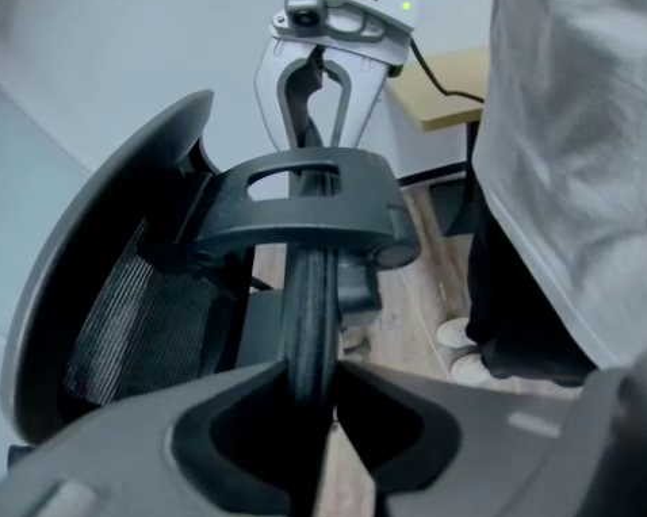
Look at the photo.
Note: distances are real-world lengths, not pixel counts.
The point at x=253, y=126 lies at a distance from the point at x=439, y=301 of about 131.9 centimeters.
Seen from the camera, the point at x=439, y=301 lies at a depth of 91.7 centimeters.
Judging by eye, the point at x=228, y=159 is 111.4 centimeters from the camera.
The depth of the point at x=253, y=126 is 97.6 centimeters.
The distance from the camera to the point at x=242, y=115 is 91.9 centimeters.
